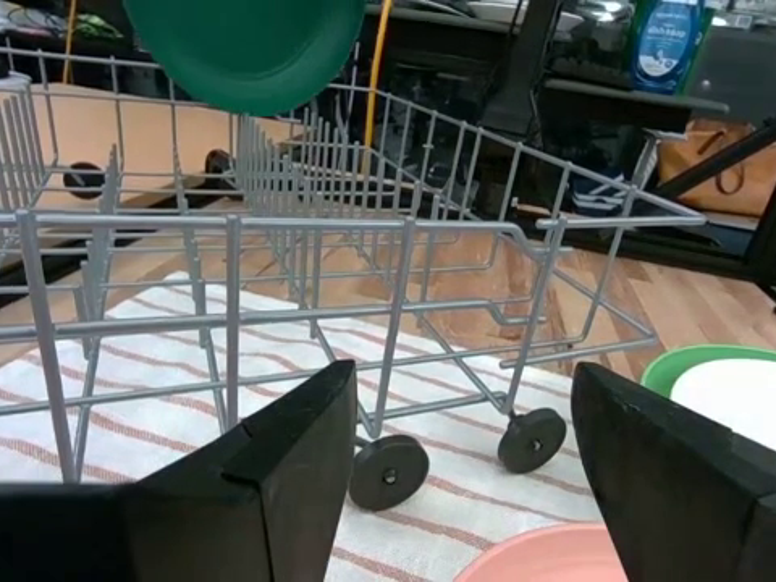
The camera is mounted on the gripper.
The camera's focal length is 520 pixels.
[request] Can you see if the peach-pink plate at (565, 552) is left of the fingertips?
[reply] no
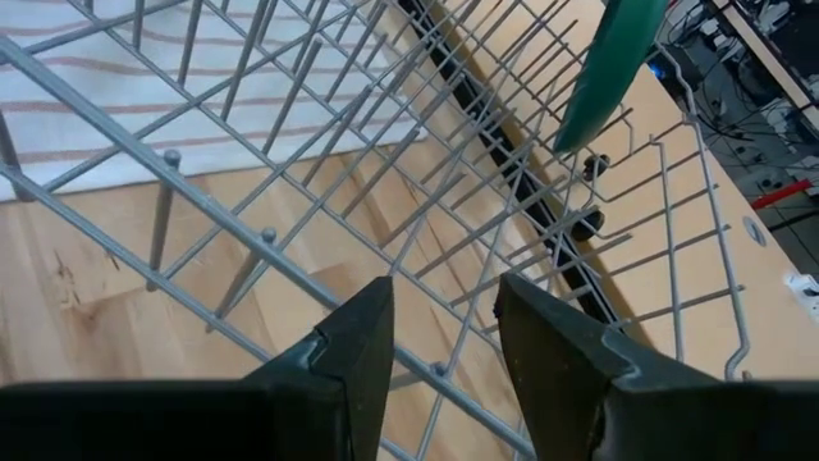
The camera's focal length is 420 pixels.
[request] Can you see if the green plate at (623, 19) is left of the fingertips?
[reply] no
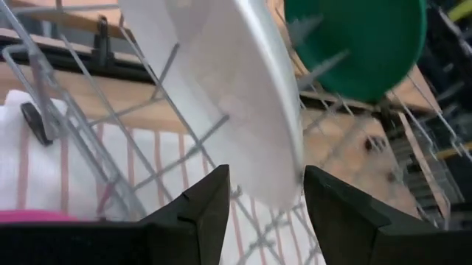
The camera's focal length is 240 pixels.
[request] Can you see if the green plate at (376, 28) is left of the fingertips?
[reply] no
